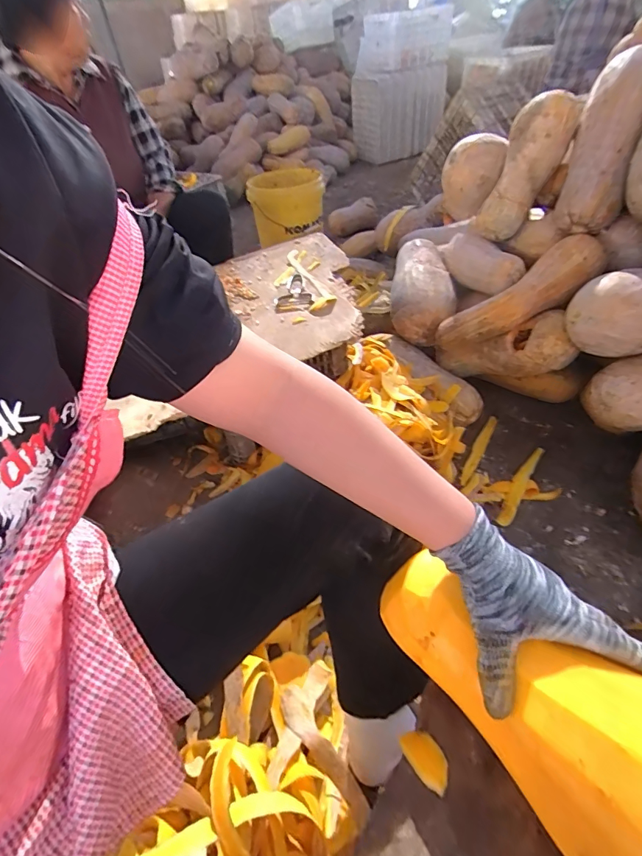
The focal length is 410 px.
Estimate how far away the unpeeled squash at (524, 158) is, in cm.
95.4
